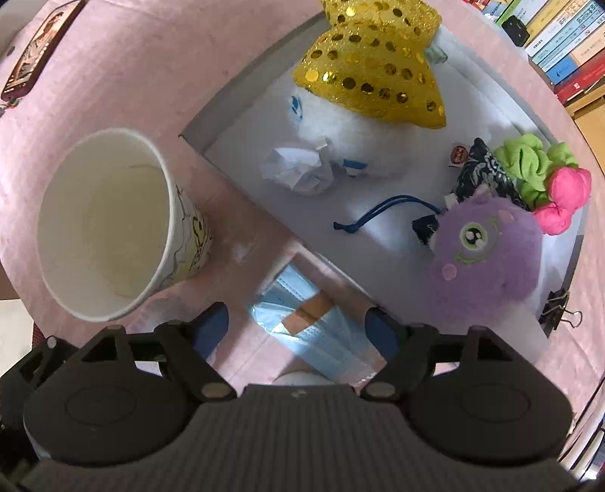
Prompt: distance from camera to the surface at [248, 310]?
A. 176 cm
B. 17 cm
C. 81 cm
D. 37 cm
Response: B.

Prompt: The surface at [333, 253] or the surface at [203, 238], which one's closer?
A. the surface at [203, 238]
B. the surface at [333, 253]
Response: A.

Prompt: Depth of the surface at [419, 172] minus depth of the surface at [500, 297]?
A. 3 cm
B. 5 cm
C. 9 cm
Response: B.

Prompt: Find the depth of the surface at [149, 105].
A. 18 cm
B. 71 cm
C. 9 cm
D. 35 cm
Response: A.

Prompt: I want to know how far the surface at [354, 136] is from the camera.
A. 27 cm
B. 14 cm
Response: B.

